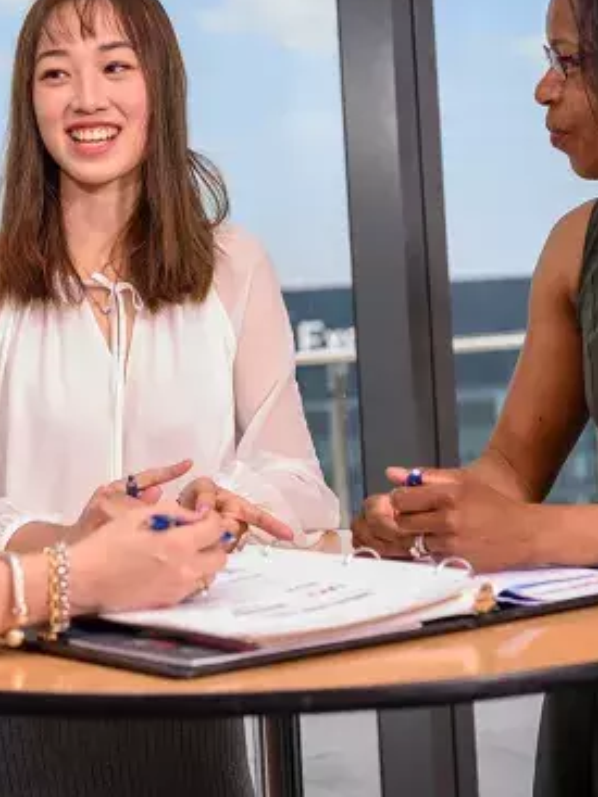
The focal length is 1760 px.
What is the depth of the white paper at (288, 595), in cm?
155.4
